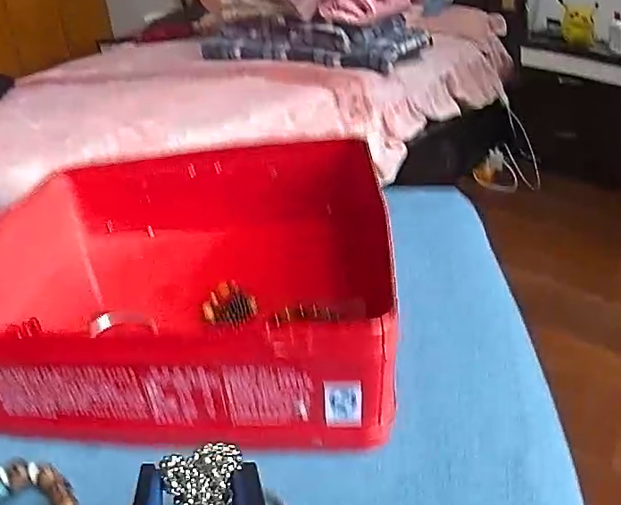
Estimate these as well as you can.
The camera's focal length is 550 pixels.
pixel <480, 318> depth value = 12.4 in
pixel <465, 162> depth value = 71.3 in
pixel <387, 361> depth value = 8.3 in
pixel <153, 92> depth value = 48.6 in
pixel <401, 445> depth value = 9.2 in
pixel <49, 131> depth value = 39.8 in
